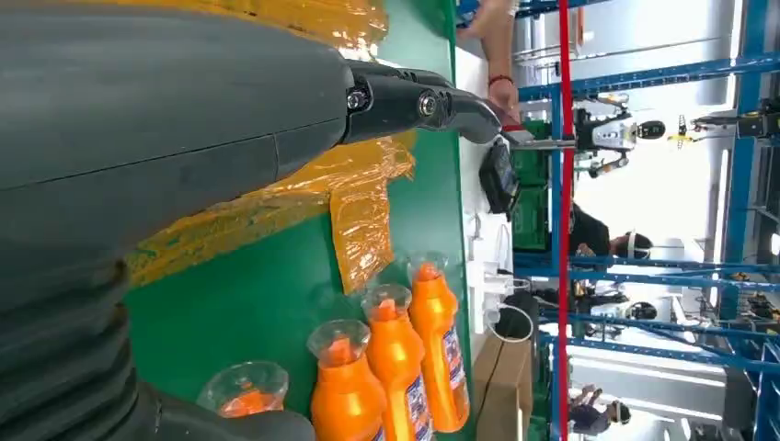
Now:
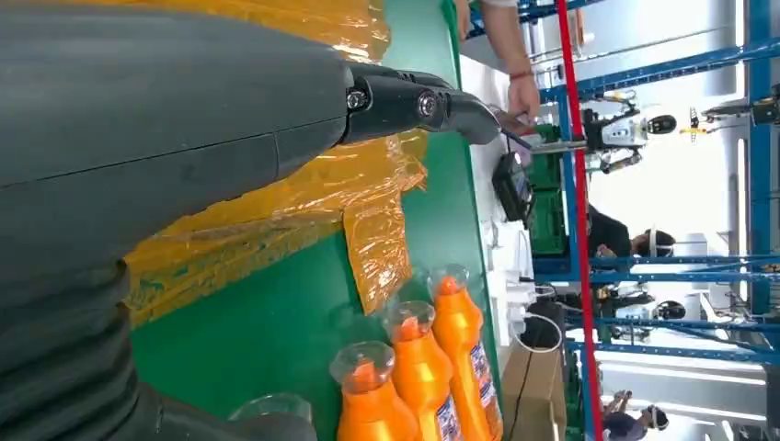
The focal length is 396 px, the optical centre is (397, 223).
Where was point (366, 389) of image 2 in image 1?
[341, 362]
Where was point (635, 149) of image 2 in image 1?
[623, 152]
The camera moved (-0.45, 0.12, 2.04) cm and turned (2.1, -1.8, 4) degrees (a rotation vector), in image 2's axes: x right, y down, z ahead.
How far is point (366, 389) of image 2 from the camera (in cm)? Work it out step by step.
Same point in image 1: (341, 362)
Lens distortion: small
With the camera's turn undone = (341, 362) rotated by (-2.1, 1.8, -4) degrees = (363, 381)
Shift in y = 381 - 389 = -8 px, too small to triangulate
Depth by eye ≈ 37.6 cm
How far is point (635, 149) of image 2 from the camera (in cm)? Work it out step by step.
Same point in image 1: (623, 152)
Lens distortion: small
With the camera's turn undone = (623, 152) rotated by (-2.1, 1.8, -4) degrees = (633, 150)
Shift in x = 633 - 635 = -2 px, too small to triangulate
Depth by eye ≈ 370.1 cm
